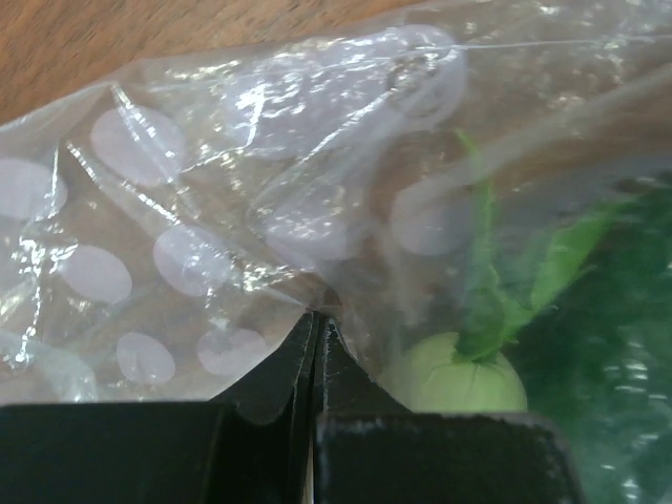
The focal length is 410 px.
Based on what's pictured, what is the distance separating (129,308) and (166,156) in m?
0.062

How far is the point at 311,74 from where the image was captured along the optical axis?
0.346ft

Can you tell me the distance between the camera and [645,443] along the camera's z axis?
12.5 cm

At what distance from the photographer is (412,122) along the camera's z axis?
0.108 metres

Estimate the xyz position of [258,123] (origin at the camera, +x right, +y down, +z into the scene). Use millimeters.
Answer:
(-23, -36, 110)

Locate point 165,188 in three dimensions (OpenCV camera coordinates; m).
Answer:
(-0.053, -0.020, 0.121)

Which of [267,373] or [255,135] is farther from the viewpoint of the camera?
[255,135]

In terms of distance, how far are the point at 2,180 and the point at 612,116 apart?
17.3cm

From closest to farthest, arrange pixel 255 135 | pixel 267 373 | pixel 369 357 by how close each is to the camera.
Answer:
pixel 267 373 → pixel 255 135 → pixel 369 357

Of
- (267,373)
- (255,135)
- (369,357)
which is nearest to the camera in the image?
(267,373)

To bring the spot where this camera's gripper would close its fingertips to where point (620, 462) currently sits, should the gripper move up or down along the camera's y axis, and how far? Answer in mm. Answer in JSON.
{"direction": "down", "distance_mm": 41}

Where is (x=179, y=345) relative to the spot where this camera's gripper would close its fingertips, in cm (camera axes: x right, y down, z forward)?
(-5.2, 0.9, 0.1)

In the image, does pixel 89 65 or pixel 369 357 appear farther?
pixel 369 357

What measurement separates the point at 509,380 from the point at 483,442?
110mm

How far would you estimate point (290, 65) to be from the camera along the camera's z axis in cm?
10.6

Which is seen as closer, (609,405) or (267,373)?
(267,373)

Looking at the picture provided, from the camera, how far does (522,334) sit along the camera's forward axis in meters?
0.125

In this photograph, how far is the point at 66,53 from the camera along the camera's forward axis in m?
0.111

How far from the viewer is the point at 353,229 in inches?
4.92

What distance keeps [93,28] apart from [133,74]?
1.4cm

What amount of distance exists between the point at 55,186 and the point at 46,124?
1.8 cm

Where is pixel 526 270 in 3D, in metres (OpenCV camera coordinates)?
(0.054, 0.004, 0.119)

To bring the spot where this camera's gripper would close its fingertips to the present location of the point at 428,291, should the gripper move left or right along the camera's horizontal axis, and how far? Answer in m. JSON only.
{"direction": "right", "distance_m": 0.035}

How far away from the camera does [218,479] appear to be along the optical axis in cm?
3.6

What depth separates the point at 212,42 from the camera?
106 mm

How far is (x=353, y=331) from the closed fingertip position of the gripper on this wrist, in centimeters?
1.5

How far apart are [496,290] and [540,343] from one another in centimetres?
2.2
